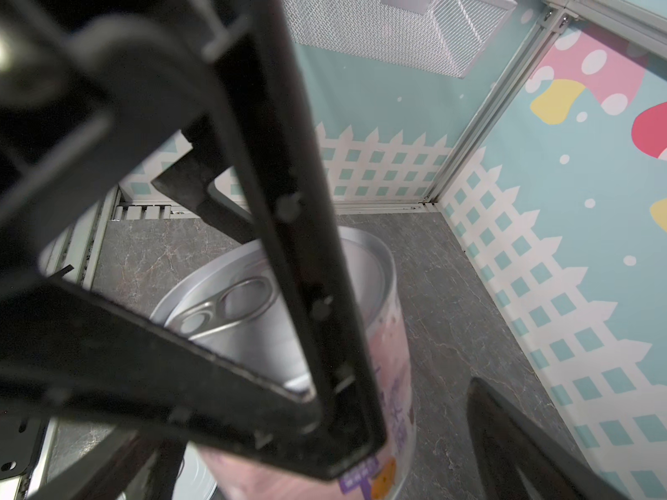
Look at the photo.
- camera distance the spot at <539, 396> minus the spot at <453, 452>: 85 millimeters
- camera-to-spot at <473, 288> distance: 597 millimeters
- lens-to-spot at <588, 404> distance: 486 millimeters
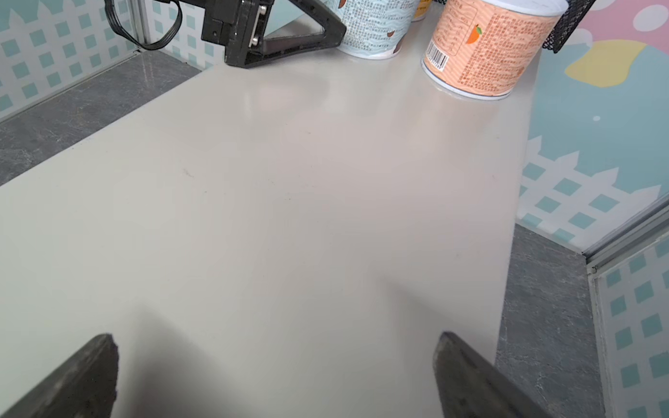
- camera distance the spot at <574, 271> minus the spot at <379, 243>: 534 millimeters
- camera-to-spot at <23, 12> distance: 538 millimeters
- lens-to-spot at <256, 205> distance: 155 millimeters
